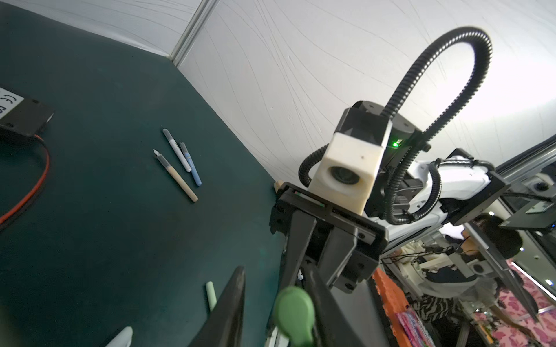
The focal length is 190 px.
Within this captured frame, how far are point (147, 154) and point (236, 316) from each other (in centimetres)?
38.4

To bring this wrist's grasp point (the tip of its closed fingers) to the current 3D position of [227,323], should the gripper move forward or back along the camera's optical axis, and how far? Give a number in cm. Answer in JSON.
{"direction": "back", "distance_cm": 3.1}

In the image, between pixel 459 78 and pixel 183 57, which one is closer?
pixel 459 78

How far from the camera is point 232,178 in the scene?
0.526m

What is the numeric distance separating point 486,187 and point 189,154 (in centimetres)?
58.9

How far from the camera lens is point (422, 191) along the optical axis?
0.275 m

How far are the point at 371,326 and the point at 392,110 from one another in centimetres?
68.4

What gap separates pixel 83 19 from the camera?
1.517 feet

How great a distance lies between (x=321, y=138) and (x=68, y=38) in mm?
685

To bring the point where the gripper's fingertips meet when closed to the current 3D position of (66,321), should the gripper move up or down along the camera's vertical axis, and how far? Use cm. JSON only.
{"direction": "down", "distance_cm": 8.6}

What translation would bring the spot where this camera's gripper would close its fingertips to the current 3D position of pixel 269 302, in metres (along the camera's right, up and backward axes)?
(-0.007, -0.186, -0.270)

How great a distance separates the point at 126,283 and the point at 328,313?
0.879 ft

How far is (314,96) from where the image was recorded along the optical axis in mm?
668

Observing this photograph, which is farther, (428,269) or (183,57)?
(428,269)

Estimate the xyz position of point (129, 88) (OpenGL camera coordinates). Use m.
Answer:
(-0.336, 0.171, -0.454)

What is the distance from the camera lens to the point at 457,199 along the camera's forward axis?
0.368 meters

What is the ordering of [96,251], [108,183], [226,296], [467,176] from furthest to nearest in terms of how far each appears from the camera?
[467,176]
[108,183]
[96,251]
[226,296]

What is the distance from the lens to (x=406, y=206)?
25.8cm

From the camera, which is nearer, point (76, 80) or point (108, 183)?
point (108, 183)

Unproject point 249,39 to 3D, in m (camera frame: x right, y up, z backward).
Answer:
(-0.086, 0.416, -0.682)

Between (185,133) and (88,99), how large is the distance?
18.7cm

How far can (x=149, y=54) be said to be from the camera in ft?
2.043

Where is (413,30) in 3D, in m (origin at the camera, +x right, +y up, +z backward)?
(0.405, 0.369, -0.564)

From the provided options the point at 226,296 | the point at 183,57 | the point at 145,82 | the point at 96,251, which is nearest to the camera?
the point at 226,296

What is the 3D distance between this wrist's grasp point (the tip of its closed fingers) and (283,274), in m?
0.050

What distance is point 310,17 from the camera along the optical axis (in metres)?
0.622

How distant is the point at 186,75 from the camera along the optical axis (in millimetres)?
770
